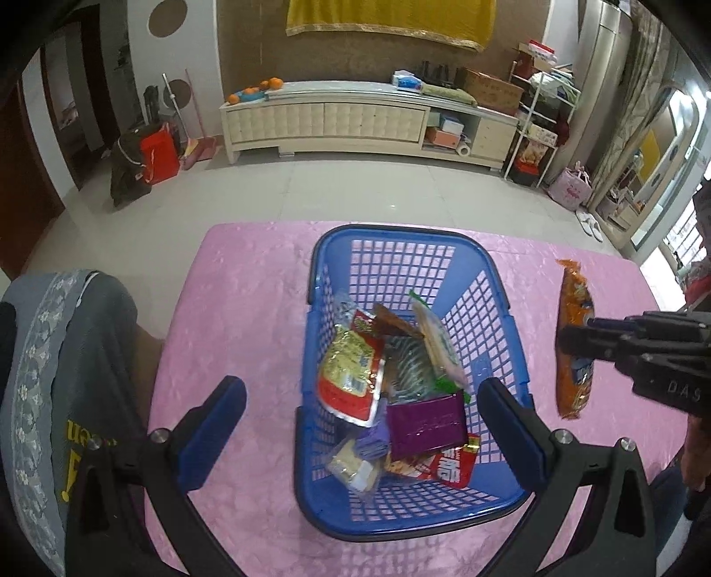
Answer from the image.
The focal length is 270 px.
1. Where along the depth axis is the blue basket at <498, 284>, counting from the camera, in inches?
Close to 9.3 in.
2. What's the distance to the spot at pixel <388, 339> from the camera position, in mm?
Maybe 300 mm.
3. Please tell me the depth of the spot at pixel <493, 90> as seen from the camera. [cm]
It's 109.3 cm away.
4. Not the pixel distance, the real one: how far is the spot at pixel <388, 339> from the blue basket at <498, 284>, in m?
Roughly 0.133 m in a straight line.
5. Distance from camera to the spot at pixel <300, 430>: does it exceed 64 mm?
yes
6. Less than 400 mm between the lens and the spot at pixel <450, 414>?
yes
